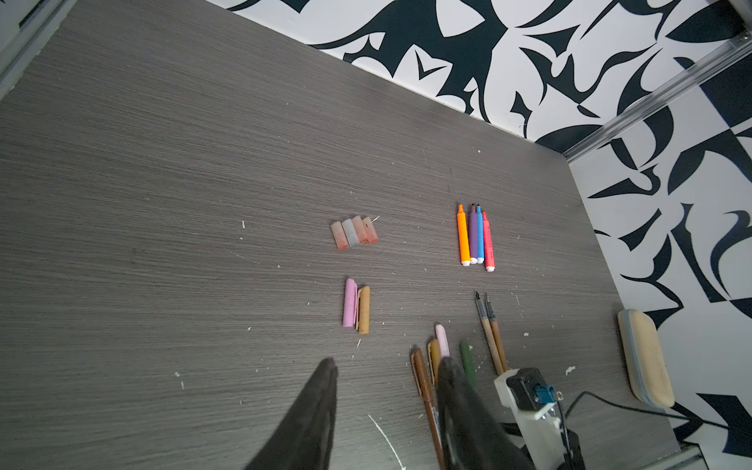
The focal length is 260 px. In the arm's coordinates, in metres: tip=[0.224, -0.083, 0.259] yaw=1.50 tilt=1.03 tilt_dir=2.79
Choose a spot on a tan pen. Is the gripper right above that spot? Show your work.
Tan pen: pixel (479, 302)
Where the gripper would land: (288, 378)
Gap right in the image ≈ 0.291 m
Gap up in the image ≈ 0.105 m
Image right, in the arm's axes = (cos(yaw), sin(yaw)) = (cos(1.50), sin(1.50)) = (0.071, 0.997)
Image up, in the arm's axes = (-sin(yaw), cos(yaw)) = (-0.997, 0.071)
Move = gap right * image right + gap up * image up = 0.291 * (0.071, 0.997) + 0.105 * (-0.997, 0.071) = (-0.084, 0.298) m
Target = tip + move = (0.224, -0.083) + (-0.084, 0.298) = (0.140, 0.215) m
Distance to move = sqrt((-0.084)^2 + 0.298^2) = 0.310 m
Lined up (within 0.02 m)? 0.310 >= 0.02, so no
